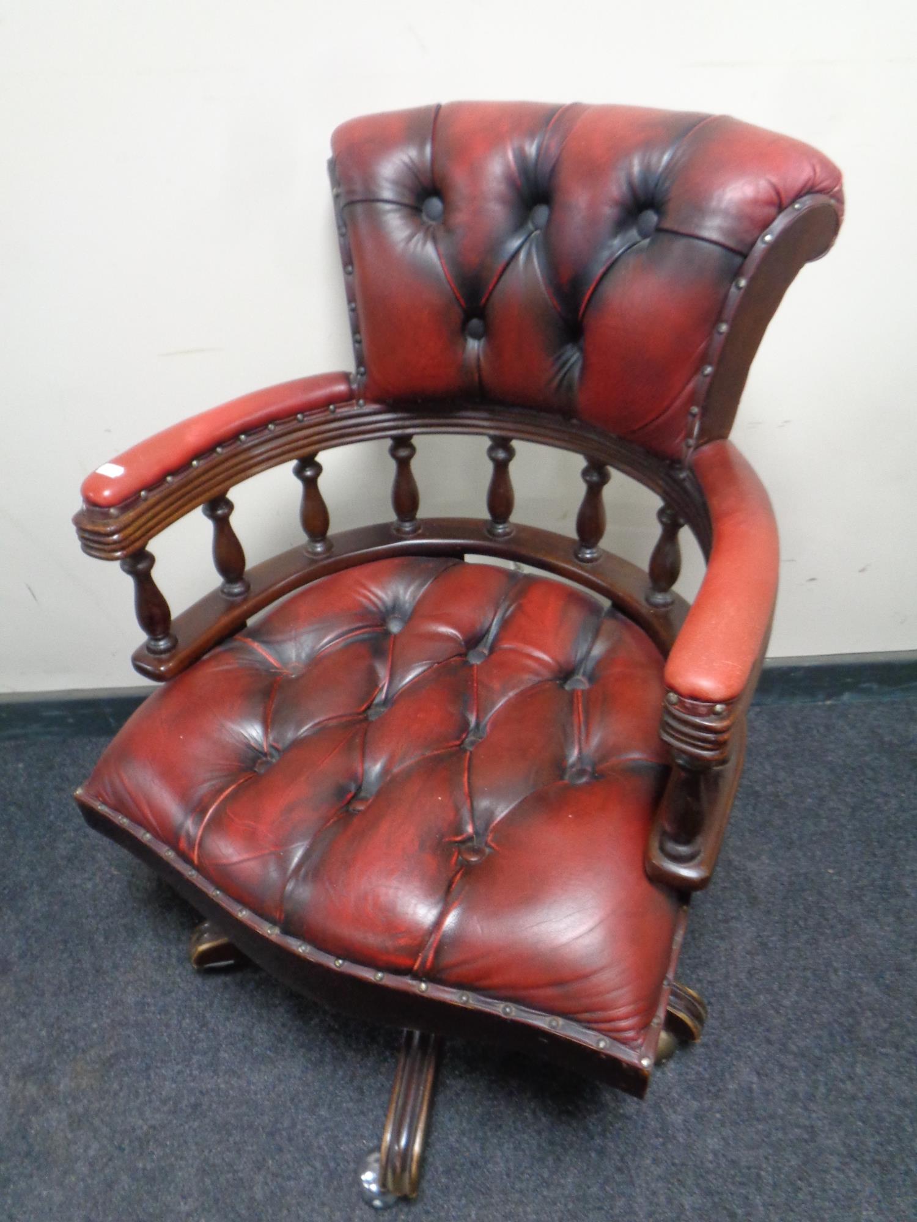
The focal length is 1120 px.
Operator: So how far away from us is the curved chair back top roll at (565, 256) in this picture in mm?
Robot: Looks like 984 mm.
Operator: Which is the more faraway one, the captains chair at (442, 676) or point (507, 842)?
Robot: The captains chair at (442, 676) lies farther out.
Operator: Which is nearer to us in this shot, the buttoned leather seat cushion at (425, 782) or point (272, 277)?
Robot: I'd say the buttoned leather seat cushion at (425, 782).
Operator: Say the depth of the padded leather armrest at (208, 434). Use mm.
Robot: I'd say 1009 mm.
